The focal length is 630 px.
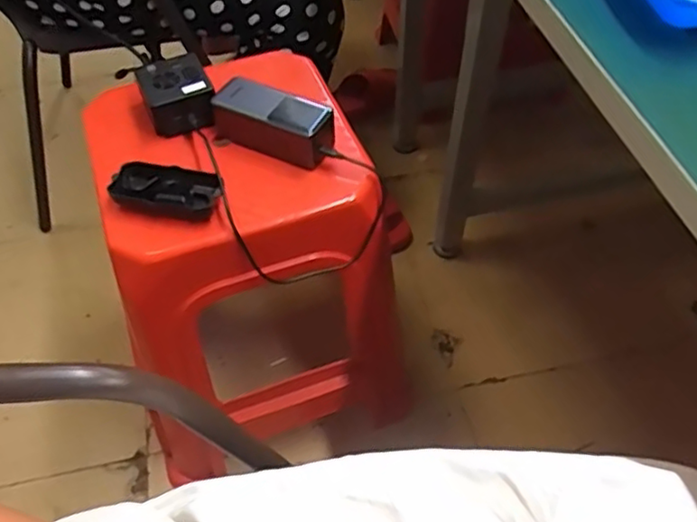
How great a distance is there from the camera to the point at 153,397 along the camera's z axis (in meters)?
0.429

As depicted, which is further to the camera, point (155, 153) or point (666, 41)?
point (155, 153)

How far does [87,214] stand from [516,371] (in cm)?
109.2

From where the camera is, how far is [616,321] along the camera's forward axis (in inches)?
45.91

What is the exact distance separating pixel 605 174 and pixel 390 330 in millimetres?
667

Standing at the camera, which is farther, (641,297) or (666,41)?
(641,297)

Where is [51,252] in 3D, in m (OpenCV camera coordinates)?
(-0.606, -0.017, 1.289)

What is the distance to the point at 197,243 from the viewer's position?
636 mm

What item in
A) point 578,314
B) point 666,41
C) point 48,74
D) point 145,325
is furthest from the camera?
point 48,74

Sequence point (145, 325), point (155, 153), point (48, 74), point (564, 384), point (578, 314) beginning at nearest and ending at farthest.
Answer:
point (145, 325), point (155, 153), point (564, 384), point (578, 314), point (48, 74)

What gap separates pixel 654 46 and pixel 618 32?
0.022 meters

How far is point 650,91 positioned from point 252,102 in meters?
0.449

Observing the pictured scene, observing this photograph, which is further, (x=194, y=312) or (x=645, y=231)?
(x=645, y=231)

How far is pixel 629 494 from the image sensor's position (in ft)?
1.009

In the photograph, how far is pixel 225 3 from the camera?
96.3 cm

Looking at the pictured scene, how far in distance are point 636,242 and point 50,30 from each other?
3.721 feet

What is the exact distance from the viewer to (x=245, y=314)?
3.931 ft

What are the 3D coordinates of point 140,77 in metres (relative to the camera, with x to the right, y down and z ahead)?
(-0.248, -0.218, 0.756)

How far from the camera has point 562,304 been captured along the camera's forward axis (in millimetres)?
1184

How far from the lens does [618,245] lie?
1240 mm

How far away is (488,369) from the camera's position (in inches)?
42.02

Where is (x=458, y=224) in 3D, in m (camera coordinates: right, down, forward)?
(0.207, -0.068, 1.199)

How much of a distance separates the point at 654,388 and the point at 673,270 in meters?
0.267
